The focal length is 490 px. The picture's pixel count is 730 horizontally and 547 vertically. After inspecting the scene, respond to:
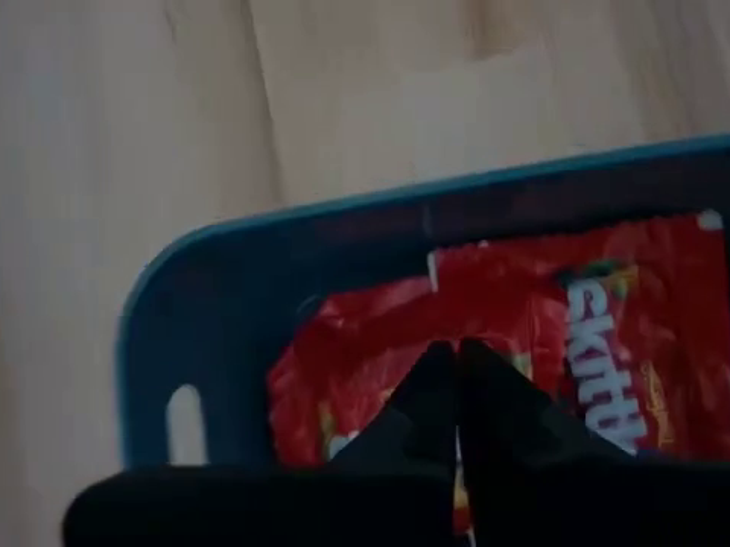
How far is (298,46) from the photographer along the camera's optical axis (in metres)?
0.170

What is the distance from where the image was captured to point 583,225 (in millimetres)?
120

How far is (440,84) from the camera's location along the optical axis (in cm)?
15.7

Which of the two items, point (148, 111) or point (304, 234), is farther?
point (148, 111)

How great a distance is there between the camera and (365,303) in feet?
0.429

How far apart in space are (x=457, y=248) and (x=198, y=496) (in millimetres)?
99

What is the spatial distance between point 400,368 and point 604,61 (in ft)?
0.361

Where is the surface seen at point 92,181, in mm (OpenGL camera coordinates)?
(-101, 34, -189)

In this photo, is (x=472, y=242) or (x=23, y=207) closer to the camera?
(x=472, y=242)

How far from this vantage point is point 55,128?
7.65 inches

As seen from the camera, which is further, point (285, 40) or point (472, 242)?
point (285, 40)

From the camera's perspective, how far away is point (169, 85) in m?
0.182

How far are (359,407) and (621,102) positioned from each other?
0.383 ft

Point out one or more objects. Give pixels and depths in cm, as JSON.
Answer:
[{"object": "top red packet", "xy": [514, 328], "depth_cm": 11.9}]

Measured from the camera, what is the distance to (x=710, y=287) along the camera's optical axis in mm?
114

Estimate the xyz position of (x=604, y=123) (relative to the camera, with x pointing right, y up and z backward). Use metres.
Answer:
(0.072, 0.045, -0.144)

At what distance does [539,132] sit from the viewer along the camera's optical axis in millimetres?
149
